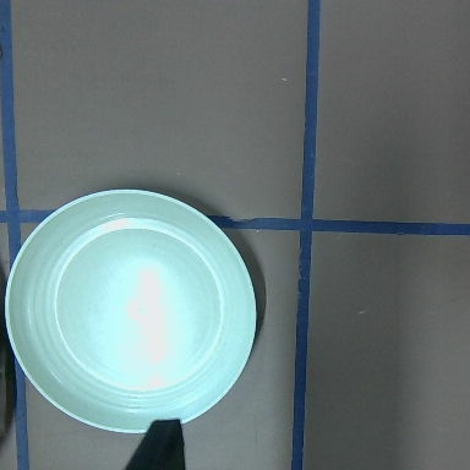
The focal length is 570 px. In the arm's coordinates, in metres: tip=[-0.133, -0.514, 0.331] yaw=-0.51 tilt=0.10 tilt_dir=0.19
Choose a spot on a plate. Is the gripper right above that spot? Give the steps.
Plate: pixel (130, 312)
Going straight down, the gripper lands at: (305, 284)
Offset right in the picture ≈ -0.146 m
Offset up in the picture ≈ -0.018 m
Picture right, in the arm's axes = (cos(yaw), sin(yaw)) = (cos(-0.51), sin(-0.51)) = (0.873, -0.488)
Picture up, in the arm's axes = (-sin(yaw), cos(yaw)) = (0.488, 0.873)
Move = offset right · picture right + offset up · picture up = -0.146 · (0.873, -0.488) + (-0.018) · (0.488, 0.873) = (-0.136, 0.056) m
New position = tip + move = (-0.133, -0.514) + (-0.136, 0.056) = (-0.269, -0.458) m
Length of the move = √((-0.136)² + 0.056²) = 0.147 m
Lined up (within 0.02 m)? 0.147 ≥ 0.02, so no
